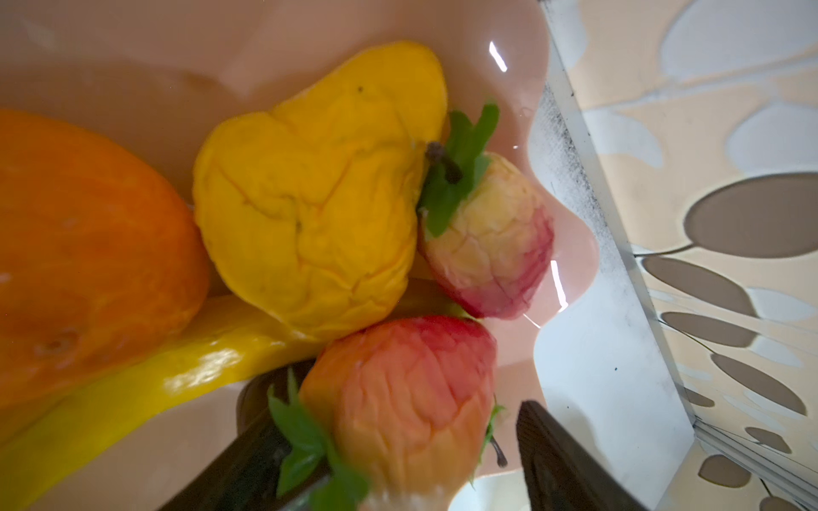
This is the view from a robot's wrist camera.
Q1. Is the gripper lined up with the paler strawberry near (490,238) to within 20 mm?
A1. Nope

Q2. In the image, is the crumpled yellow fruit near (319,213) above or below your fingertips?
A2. Above

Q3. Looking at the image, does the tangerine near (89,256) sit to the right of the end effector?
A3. Nope

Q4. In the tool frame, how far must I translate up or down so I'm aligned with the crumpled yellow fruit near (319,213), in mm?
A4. 64 up

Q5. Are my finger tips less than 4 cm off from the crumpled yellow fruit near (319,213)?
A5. Nope

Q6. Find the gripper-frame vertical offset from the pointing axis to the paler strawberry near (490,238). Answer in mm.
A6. 53 up

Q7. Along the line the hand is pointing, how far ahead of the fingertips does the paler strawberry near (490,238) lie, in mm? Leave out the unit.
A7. 15

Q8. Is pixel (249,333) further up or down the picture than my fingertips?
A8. Up

